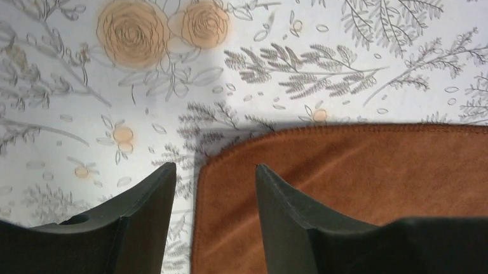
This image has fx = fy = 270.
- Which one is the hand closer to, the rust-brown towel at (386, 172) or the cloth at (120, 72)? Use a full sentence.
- In the comparison of the rust-brown towel and the cloth at (120, 72), the gripper's nearest is the cloth.
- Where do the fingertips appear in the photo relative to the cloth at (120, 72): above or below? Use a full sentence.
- In the photo, the fingertips are below the cloth at (120, 72).
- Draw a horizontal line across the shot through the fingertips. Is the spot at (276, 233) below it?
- Yes.
